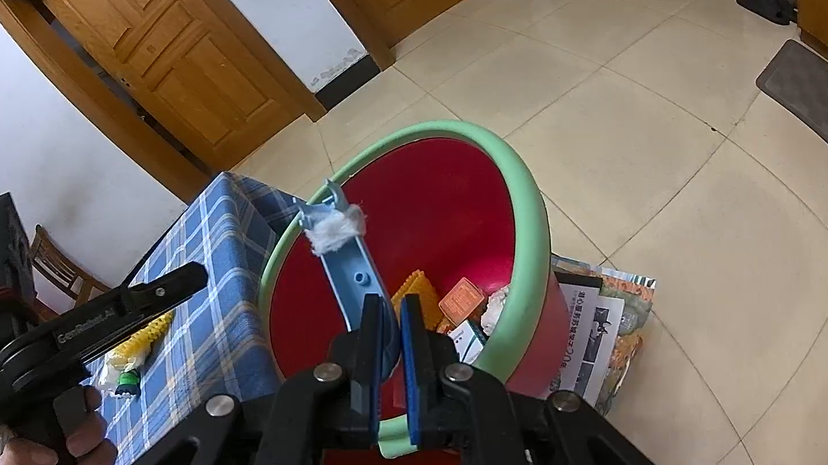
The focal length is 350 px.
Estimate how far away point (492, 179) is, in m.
0.263
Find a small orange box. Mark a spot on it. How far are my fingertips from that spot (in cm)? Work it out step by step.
Where the fingertips would meet: pixel (391, 312), depth ~ 12.9 cm
Small orange box: pixel (465, 302), depth ~ 40.9 cm
Ahead = object depth - fingertip depth = 40.9 - 12.9 = 28.0 cm
Right of the fingertips ~ 9.2 cm
Down from the fingertips ~ 6.8 cm
Total distance = sqrt(ahead**2 + right**2 + down**2) = sqrt(28.0**2 + 9.2**2 + 6.8**2) = 30.2 cm
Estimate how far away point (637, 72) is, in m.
0.840
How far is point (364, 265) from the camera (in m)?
0.128
